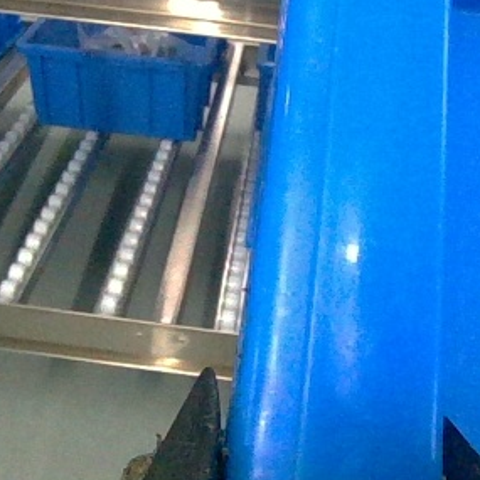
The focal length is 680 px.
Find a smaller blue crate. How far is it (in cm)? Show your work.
Location: (108, 91)
Edges: (31, 70), (210, 91)
Size in pixels = √((210 - 31)² + (91 - 70)²) = 180 px
True size ≈ 30.3 cm
Distance from the camera = focal length × true size / size in pixels = 680 × 30.3 / 180 = 114.5 cm
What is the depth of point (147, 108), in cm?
117.9
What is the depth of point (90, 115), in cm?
118.7
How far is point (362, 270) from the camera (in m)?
0.079
